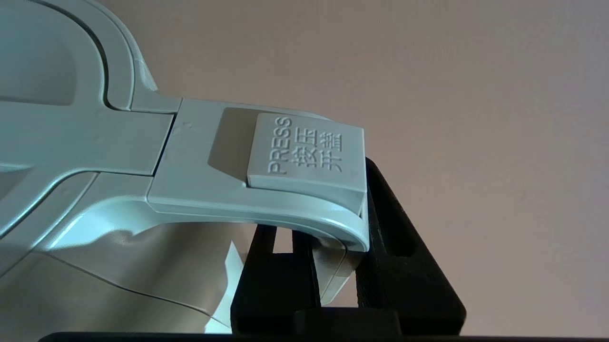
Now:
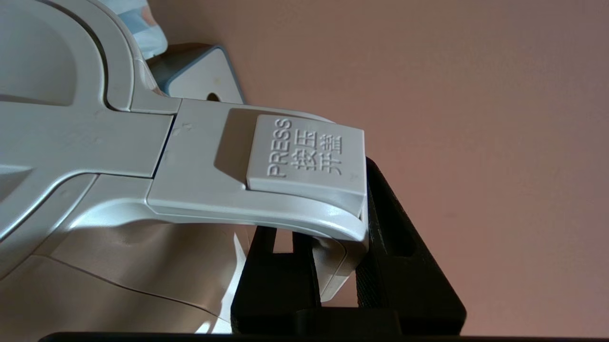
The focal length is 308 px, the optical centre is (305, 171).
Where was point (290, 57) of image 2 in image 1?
[219, 83]
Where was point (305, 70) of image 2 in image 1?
[239, 97]
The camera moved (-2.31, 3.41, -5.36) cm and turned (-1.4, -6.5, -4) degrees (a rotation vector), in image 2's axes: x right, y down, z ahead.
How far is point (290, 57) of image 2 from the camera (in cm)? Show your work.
Same point in image 1: (219, 83)
Lens distortion: small
With the camera's turn undone = (219, 83) rotated by (1.4, 6.5, 4) degrees = (262, 72)
Parallax in x = 262 - 290 = -28 px
Pixels from centre = 262 - 305 = -43 px
Depth = (focal length * move right - pixels from centre * move ahead) / parallax = (308 * (-2.31) - (-43) * (-5.36)) / (-28) = (-711.48 - 230.48) / (-28) = -941.96 / (-28) = 33.6 cm
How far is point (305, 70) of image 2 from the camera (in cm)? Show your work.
Same point in image 1: (239, 97)
Lens distortion: small
With the camera's turn undone = (239, 97) rotated by (1.4, 6.5, 4) degrees = (280, 87)
Parallax in x = 280 - 305 = -25 px
Pixels from centre = 280 - 305 = -25 px
Depth = (focal length * move right - pixels from centre * move ahead) / parallax = (308 * (-2.31) - (-25) * (-5.36)) / (-25) = (-711.48 - 134) / (-25) = -845.48 / (-25) = 33.8 cm
